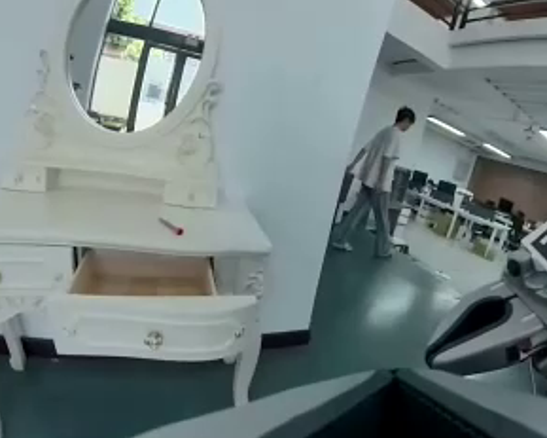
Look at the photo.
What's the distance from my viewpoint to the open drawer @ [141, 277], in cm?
82.4 cm
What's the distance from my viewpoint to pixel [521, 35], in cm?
202.0 cm
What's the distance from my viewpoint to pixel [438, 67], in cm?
326.0 cm
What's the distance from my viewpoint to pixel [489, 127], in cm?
372.7 cm
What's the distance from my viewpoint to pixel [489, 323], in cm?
21.7 cm
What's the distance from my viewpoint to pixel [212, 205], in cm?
106.9 cm
